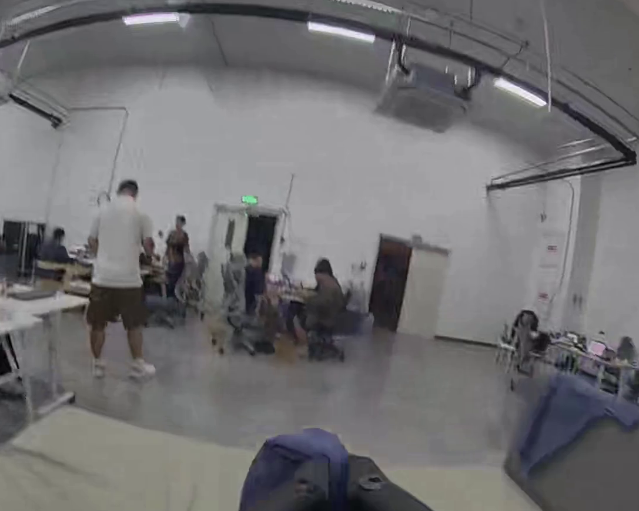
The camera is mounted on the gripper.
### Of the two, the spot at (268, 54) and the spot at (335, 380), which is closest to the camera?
spot at (335, 380)

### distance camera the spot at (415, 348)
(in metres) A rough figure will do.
5.9

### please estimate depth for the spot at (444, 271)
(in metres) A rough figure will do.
7.2

